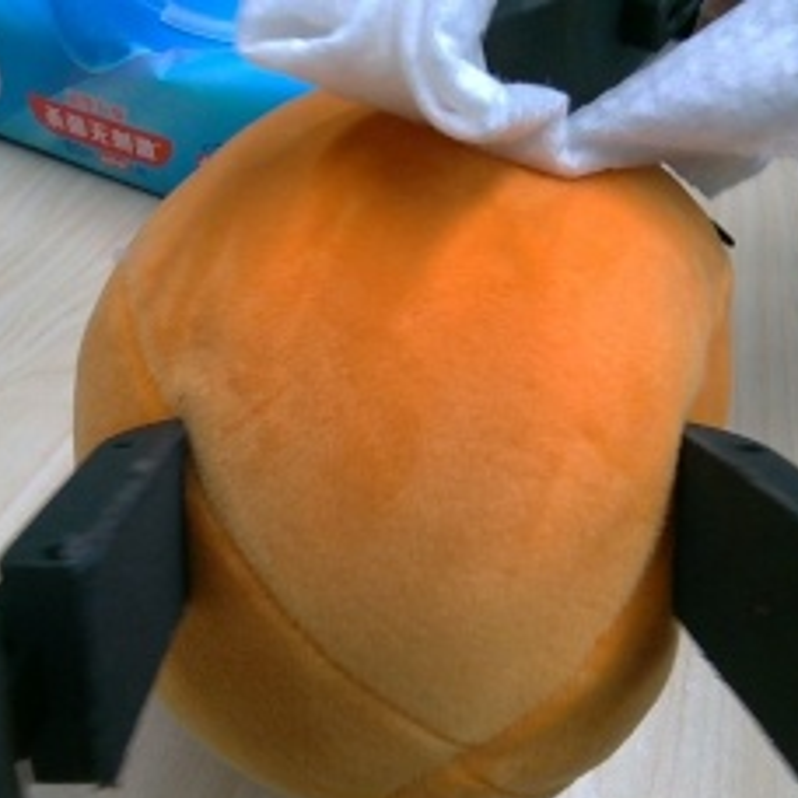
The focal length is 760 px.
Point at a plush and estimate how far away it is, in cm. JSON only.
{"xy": [414, 320], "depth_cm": 8.0}
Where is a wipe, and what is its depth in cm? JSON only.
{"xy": [736, 99], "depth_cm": 9.5}
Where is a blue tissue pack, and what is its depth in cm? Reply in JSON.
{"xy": [113, 82], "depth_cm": 26.1}
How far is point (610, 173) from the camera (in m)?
0.107
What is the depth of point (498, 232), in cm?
8.4
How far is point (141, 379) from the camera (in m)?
0.092
